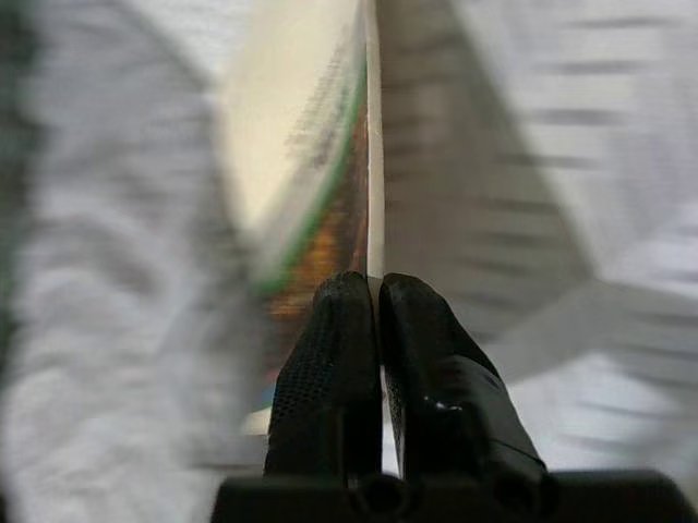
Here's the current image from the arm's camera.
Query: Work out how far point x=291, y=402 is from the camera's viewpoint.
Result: The camera is 6.4 cm from point x=291, y=402.
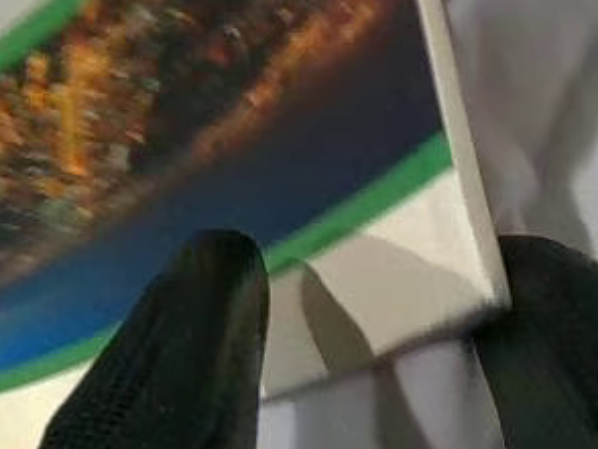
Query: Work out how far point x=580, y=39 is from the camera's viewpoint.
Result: The camera is 12.4 cm from point x=580, y=39.
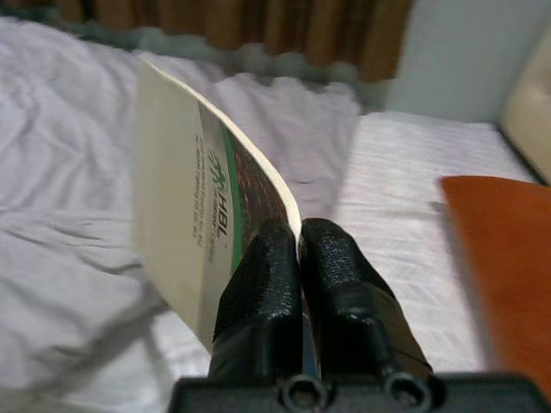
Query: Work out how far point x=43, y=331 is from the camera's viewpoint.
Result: The camera is 35.7 cm from point x=43, y=331.
